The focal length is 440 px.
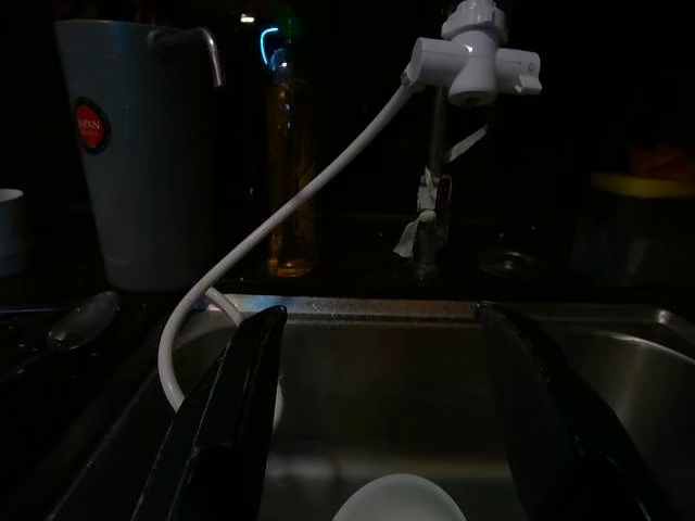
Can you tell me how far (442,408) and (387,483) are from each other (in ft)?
0.363

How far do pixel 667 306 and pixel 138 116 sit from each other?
54.2 centimetres

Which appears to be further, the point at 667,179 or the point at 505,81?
the point at 667,179

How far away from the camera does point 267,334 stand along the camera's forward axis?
0.290 ft

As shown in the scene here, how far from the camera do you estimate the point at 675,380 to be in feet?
1.321

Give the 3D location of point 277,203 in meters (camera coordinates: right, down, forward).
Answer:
(-0.073, -0.049, 0.447)

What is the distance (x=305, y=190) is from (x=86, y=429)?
0.796 feet

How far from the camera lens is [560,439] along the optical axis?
0.069m

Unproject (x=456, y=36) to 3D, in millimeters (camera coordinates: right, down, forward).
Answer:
(68, -135, 275)

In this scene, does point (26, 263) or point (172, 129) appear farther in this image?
point (26, 263)

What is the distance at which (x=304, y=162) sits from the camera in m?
0.438

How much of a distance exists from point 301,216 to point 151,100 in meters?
0.173

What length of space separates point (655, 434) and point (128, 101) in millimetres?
554

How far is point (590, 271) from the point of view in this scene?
495 millimetres

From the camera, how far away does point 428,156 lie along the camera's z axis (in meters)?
0.457

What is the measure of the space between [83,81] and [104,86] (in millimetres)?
21

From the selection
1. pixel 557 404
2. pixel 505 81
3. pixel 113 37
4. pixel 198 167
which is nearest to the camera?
pixel 557 404

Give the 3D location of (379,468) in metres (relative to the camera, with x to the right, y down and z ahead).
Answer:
(0.032, 0.230, 0.462)

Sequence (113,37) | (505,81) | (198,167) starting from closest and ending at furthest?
(505,81), (113,37), (198,167)

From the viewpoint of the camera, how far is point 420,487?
1.172 ft

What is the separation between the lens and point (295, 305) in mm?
447

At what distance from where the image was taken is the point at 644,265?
0.469 metres

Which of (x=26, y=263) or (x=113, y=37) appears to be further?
(x=26, y=263)
